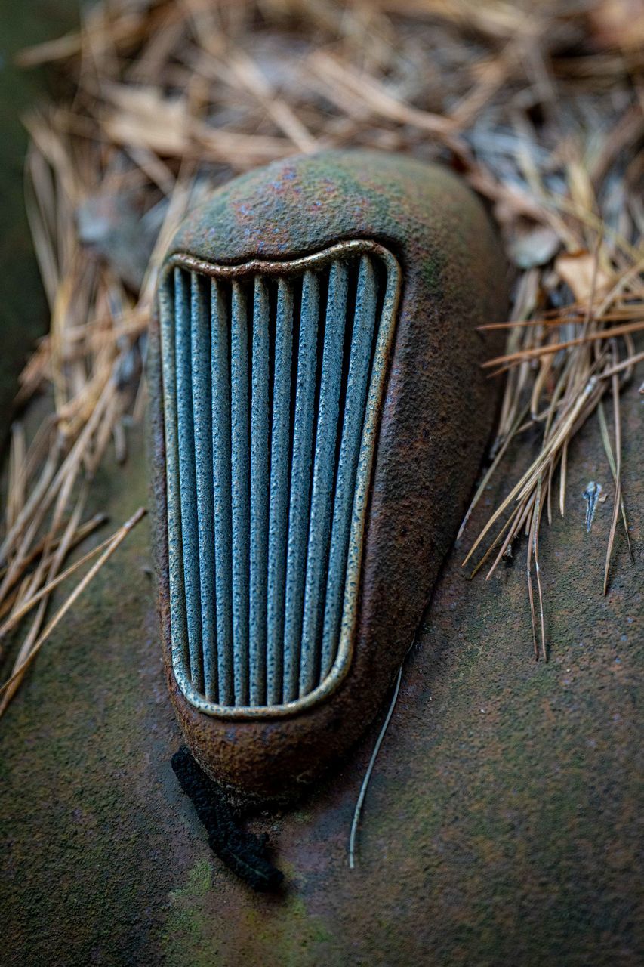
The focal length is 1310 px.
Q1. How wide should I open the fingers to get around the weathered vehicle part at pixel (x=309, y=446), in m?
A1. The weathered vehicle part at pixel (x=309, y=446): about 0.079 meters.

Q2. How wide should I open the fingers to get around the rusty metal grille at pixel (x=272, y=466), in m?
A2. The rusty metal grille at pixel (x=272, y=466): about 0.049 meters.

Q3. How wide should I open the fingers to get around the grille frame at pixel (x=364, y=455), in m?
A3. The grille frame at pixel (x=364, y=455): about 0.050 meters.

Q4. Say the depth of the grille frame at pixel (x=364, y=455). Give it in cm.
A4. 31.4 centimeters from the camera.

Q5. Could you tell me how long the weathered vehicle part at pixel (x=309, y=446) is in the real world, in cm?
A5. Around 16.0 centimeters long.

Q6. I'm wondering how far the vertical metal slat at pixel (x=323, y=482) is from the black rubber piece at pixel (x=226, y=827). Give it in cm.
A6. I'd say 8.4 centimeters.

